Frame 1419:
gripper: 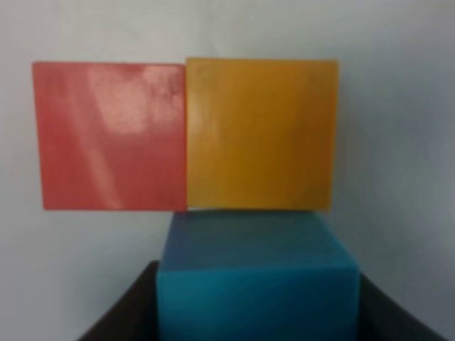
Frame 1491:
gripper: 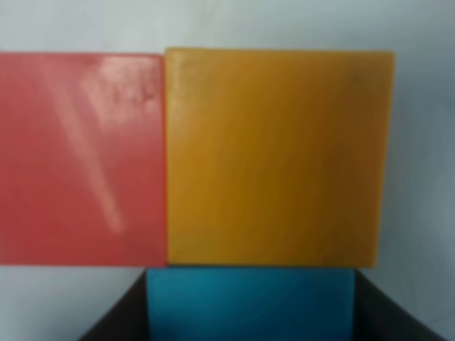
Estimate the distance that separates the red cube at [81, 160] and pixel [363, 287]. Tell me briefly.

The distance is about 0.065 metres.

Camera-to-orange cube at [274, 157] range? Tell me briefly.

Estimated at 0.082 metres.

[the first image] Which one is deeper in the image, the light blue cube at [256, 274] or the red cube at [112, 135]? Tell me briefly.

The red cube is further.

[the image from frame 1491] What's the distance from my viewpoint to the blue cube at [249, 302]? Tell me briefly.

It's about 0.091 metres away.

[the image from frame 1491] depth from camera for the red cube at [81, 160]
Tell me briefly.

The camera is 0.084 metres from the red cube at [81, 160].

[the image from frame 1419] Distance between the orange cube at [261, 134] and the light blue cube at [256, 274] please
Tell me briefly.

Around 0.040 metres, point to point.

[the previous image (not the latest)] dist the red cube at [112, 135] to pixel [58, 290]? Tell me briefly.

Best guess: 0.078 metres.

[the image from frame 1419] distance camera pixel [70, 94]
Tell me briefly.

That's 0.121 metres.

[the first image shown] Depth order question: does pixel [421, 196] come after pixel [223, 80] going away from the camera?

yes

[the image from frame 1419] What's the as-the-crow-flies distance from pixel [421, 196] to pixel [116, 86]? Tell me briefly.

Close to 0.114 metres.

